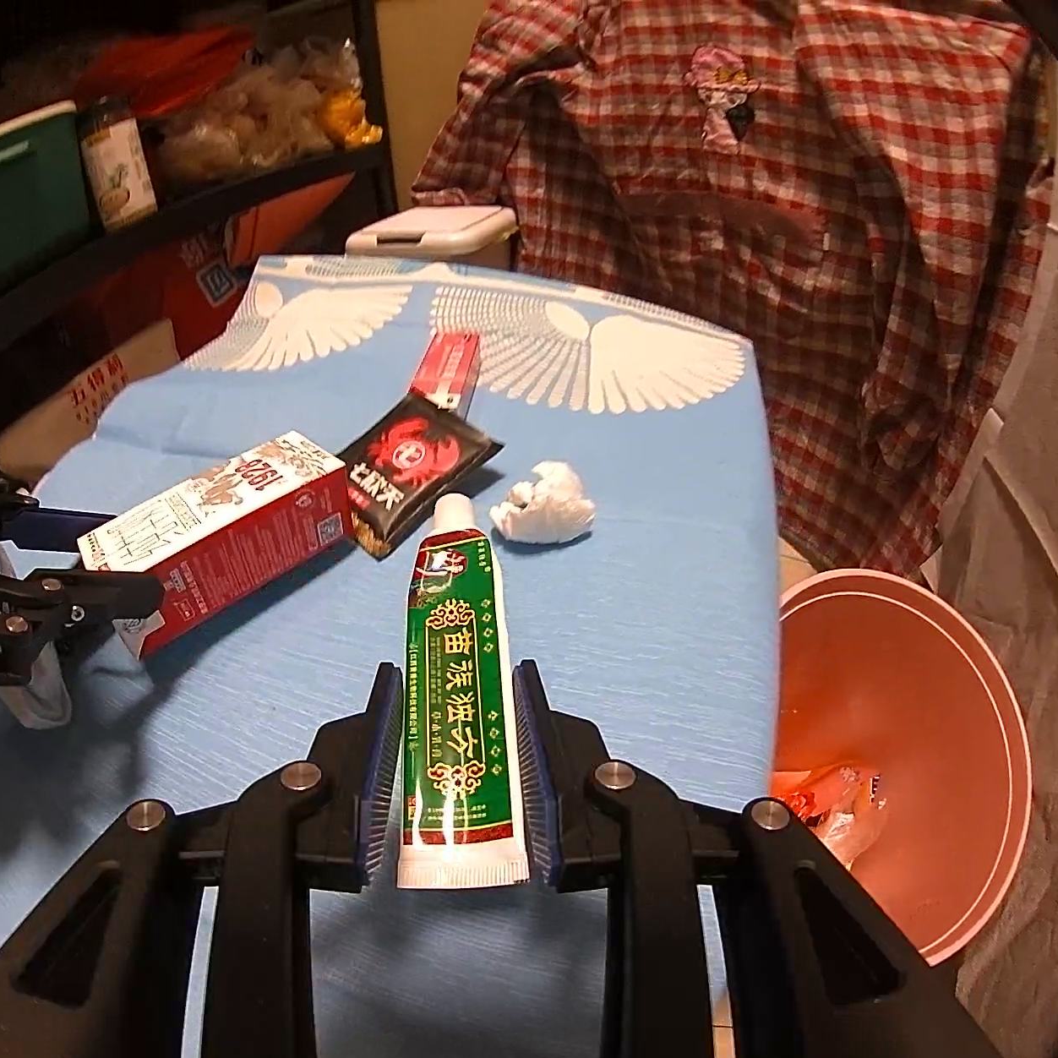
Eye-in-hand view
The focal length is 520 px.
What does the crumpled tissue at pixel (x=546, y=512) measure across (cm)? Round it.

around 4 cm

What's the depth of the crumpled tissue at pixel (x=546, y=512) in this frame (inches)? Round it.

around 9 in

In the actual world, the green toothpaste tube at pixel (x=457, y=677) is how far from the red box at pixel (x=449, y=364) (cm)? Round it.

around 25 cm

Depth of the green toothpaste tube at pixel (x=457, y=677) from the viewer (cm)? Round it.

around 12 cm

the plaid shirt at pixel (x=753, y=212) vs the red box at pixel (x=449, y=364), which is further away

the plaid shirt

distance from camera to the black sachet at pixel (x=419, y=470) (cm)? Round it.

around 26 cm

